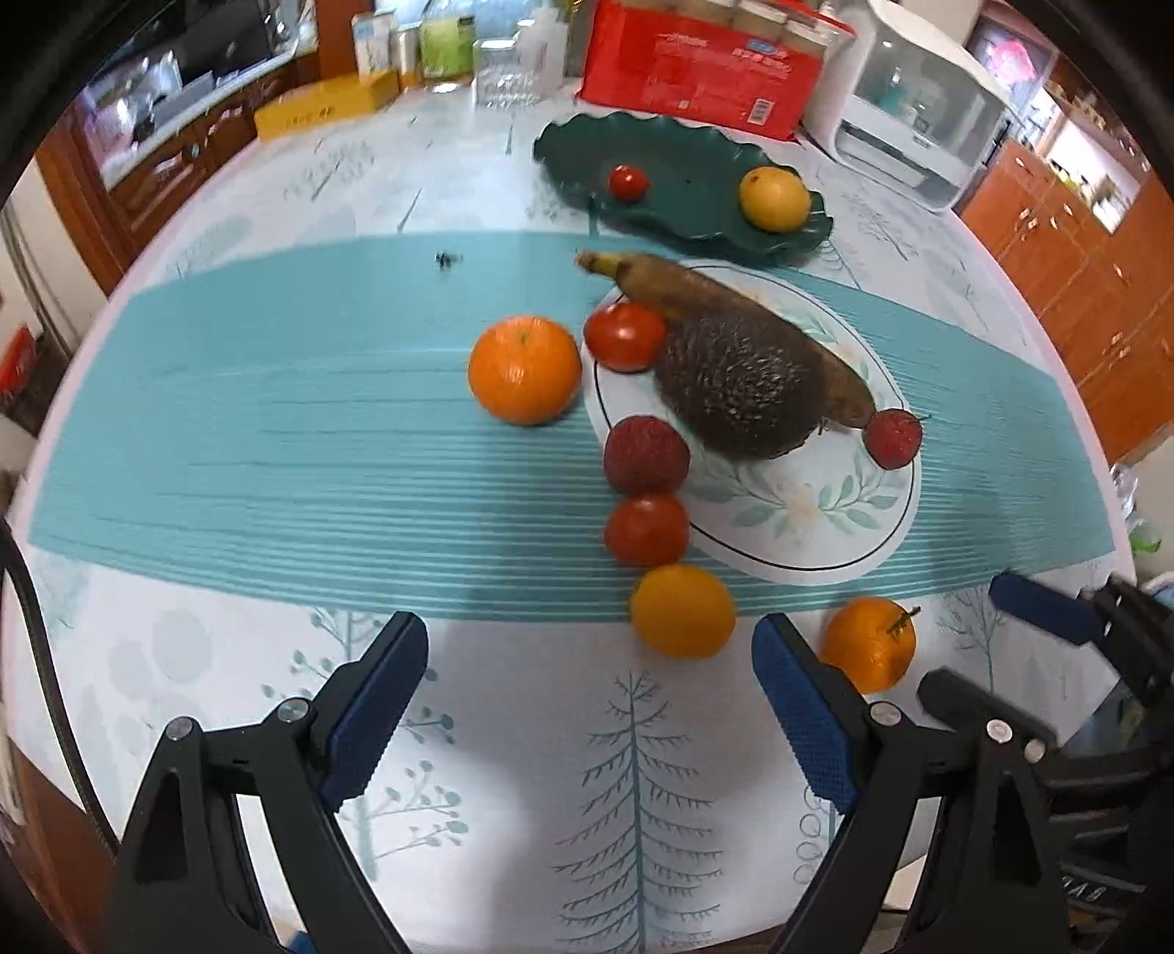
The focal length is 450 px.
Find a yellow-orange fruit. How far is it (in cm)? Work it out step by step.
Pixel: (682, 610)
Opposite edges: (659, 653), (706, 571)
Apparent size = √((706 - 659)² + (653 - 571)²) = 95 px
Real size ≈ 3.1 cm
Depth = focal length × real size / apparent size = 450 × 3.1 / 95 = 14.7 cm
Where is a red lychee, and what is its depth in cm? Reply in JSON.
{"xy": [891, 438], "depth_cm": 18.9}
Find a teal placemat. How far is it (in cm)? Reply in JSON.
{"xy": [293, 410], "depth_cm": 18.0}
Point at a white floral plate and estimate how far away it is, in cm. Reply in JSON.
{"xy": [807, 514], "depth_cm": 18.7}
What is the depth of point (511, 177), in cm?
27.9
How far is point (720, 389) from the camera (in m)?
0.157
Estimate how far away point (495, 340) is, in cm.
16.3
